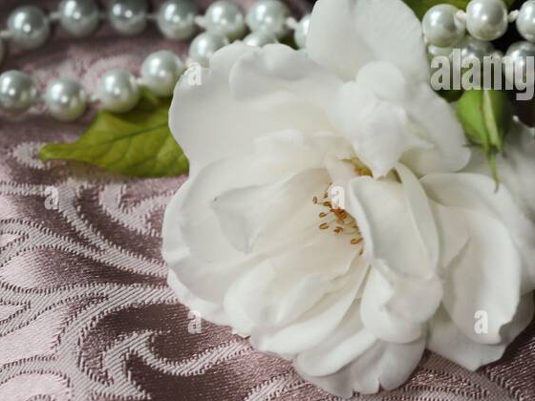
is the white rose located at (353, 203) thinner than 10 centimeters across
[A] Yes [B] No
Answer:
[A] Yes
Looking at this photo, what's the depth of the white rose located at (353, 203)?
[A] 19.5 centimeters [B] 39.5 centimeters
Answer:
[B] 39.5 centimeters
